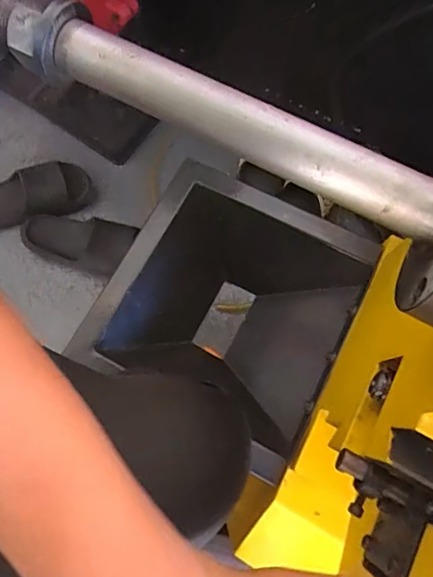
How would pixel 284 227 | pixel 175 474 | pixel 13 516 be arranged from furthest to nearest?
pixel 284 227
pixel 175 474
pixel 13 516

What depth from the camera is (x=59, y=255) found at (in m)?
0.907

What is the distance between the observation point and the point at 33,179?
2.969 ft

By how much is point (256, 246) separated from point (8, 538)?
1.482ft

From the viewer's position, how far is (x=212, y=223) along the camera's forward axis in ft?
1.922

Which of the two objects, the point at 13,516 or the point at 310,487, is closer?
the point at 13,516

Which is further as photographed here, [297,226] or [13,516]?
[297,226]

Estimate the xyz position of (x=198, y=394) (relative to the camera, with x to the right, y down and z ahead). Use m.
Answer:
(-0.015, 0.087, 0.393)

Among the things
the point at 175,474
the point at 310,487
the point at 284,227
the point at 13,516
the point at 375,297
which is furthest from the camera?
the point at 284,227

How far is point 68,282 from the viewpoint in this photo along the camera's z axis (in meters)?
0.919

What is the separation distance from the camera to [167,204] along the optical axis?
0.584 meters

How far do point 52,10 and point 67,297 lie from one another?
2.513 ft

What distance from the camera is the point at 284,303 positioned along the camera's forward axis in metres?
0.616

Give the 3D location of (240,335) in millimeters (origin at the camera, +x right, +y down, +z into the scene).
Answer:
(31, 61, 630)

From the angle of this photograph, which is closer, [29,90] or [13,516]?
[13,516]

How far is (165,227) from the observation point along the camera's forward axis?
0.568 meters

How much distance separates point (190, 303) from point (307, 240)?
0.180m

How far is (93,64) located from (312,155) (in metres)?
0.116

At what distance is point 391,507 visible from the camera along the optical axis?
1.142 feet

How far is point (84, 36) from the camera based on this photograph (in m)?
0.215

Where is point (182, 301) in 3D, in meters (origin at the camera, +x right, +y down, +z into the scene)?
(-0.046, 0.017, 0.640)

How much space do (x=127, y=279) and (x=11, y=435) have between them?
0.351 m

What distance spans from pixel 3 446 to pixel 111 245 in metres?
0.715
